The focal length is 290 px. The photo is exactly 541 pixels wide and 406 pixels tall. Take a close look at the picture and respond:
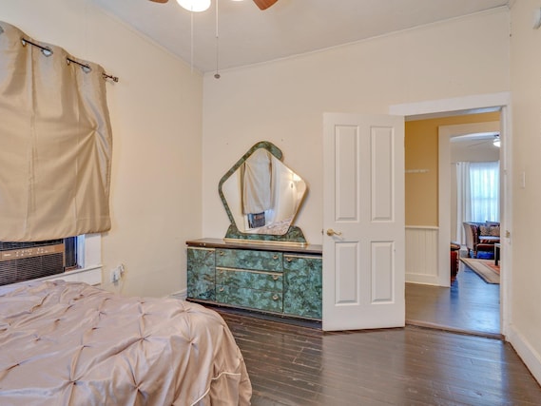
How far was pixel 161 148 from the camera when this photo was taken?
3123mm

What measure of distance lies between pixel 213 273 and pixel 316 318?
123 centimetres

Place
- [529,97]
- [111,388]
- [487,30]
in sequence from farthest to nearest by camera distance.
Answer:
[487,30]
[529,97]
[111,388]

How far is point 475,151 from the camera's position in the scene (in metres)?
7.65

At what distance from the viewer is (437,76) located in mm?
2803

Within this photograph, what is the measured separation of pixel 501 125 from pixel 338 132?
144 cm

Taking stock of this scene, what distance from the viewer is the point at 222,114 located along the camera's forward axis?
3724 mm

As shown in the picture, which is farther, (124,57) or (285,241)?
(285,241)

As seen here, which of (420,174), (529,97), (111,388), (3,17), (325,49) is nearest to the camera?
(111,388)

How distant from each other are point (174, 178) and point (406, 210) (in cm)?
348

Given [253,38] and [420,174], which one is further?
[420,174]

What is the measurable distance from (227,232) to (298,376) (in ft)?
6.42

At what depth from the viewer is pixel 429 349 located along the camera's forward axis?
2407mm

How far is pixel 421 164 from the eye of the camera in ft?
14.6

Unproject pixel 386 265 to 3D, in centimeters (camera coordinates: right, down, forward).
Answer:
(112, 61, 282)

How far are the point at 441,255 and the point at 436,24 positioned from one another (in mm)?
2989

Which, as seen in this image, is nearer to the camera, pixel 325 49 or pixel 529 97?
pixel 529 97

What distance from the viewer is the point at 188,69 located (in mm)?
3524

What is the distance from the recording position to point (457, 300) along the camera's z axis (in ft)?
11.7

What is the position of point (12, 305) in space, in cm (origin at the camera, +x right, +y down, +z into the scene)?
(-125, 50, 139)

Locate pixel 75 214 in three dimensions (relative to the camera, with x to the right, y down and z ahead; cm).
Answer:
(-150, 9, 221)

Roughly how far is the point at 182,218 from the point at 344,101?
228 centimetres

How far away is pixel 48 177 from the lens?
2025 mm
